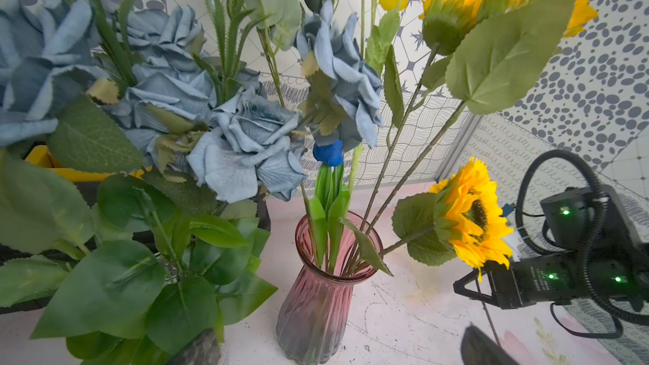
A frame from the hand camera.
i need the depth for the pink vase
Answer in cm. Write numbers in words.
thirty-one centimetres
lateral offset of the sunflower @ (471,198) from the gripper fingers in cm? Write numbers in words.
nine centimetres right
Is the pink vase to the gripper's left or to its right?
left
